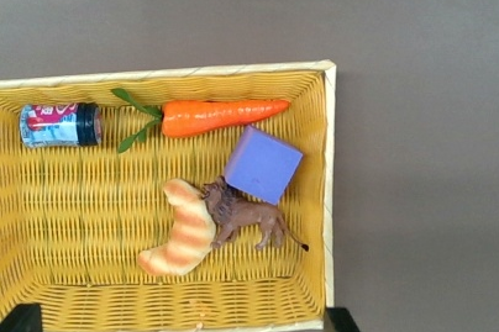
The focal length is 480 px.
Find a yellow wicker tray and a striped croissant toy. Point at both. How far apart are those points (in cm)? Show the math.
Yellow wicker tray: pixel (63, 216), depth ≈ 56.9 cm
Striped croissant toy: pixel (193, 233), depth ≈ 53.9 cm
Difference in the image plane ≈ 15.7 cm
Depth difference = 56.9 − 53.9 = 3.0 cm
Total distance = √(difference in the image plane² + depth difference²) = √(15.7² + 3.0²) = 16.0 cm
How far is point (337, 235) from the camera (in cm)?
57.2
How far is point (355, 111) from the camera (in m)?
0.553
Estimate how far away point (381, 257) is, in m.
0.576
